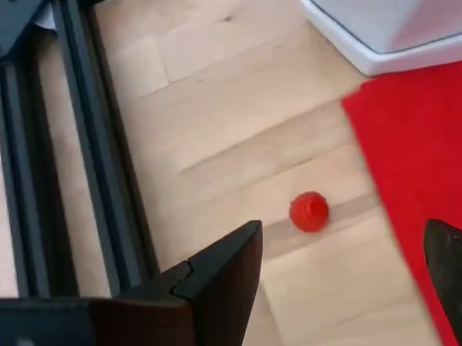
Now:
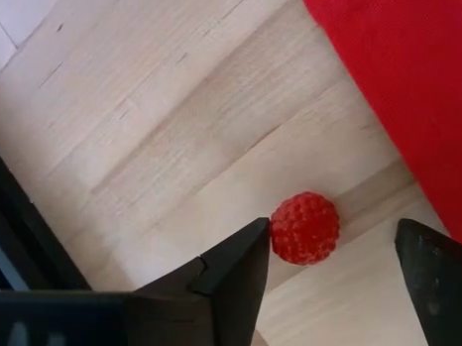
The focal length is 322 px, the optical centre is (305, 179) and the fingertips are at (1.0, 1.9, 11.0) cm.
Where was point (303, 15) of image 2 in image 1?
[340, 107]
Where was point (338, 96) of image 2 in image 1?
[348, 151]
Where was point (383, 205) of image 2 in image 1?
[359, 215]
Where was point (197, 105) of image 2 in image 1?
[265, 138]
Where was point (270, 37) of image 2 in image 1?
[320, 113]
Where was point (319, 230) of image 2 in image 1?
[322, 217]
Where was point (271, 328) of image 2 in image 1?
[271, 282]
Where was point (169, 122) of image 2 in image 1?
[244, 143]
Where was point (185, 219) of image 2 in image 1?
[235, 199]
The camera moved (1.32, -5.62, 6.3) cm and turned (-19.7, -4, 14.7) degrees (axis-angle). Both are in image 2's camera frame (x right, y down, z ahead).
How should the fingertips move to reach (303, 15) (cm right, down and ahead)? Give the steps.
Same point in image 1: (340, 107)
Lens distortion: small
Without the rotation = (340, 107) rotated by (19.7, 4, -14.7) degrees = (332, -36)
Shift in y = -36 - 15 = -51 px
Pixels from centre = -36 - 179 = -215 px
Depth = (focal length * move down - pixels from centre * move ahead) / shift = (322 * (-5.62) - (-215) * 6.3) / (-51) = (-1809.64 - (-1354.5)) / (-51) = -455.14 / (-51) = 8.9 cm
Right of the camera = (x - centre x) * depth / focal length = (303 - 305) * 8.9 / 322 = -0.1 cm
Down from the camera = (y - centre y) * depth / focal length = (15 - 179) * 8.9 / 322 = -4.5 cm
Offset = (right, down, depth) - fingertips = (-0.1, -4.5, 8.9) - (1.0, 1.9, 11.0) = (-1.1, -6.4, -2.1) cm
Between the fingers? no
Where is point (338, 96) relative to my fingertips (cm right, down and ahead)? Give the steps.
Same point in image 1: (348, 151)
Lens distortion: small
Without the rotation = (348, 151) rotated by (19.7, 4, -14.7) degrees = (352, 16)
Shift in y = 16 - 96 = -80 px
Pixels from centre = 16 - 179 = -163 px
Depth = (focal length * move down - pixels from centre * move ahead) / shift = (322 * (-5.62) - (-163) * 6.3) / (-80) = (-1809.64 - (-1026.9)) / (-80) = -782.74 / (-80) = 9.8 cm
Right of the camera = (x - centre x) * depth / focal length = (338 - 305) * 9.8 / 322 = 1.0 cm
Down from the camera = (y - centre y) * depth / focal length = (96 - 179) * 9.8 / 322 = -2.5 cm
Offset = (right, down, depth) - fingertips = (1.0, -2.5, 9.8) - (1.0, 1.9, 11.0) = (0.0, -4.4, -1.2) cm
Between the fingers? no
